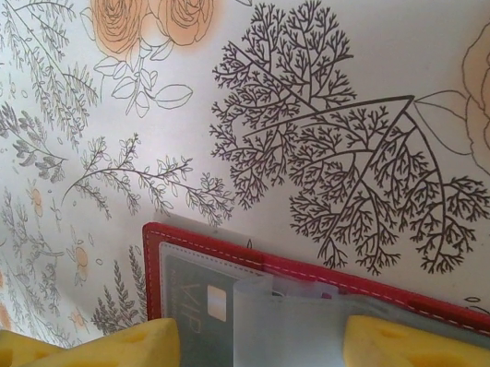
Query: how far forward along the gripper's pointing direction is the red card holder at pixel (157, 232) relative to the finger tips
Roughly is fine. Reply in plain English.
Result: Estimated 54 mm.
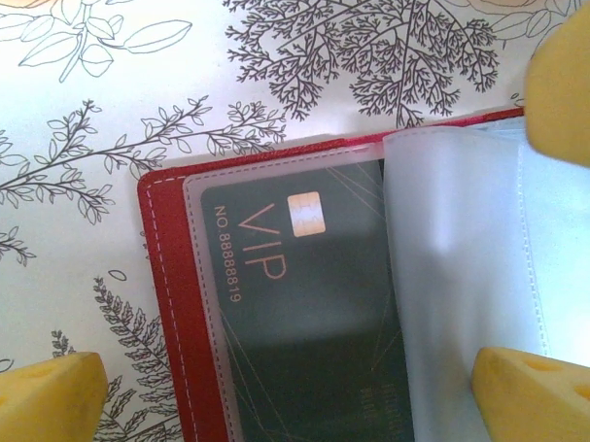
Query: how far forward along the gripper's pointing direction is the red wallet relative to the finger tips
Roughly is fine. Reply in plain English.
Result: Estimated 6 mm.
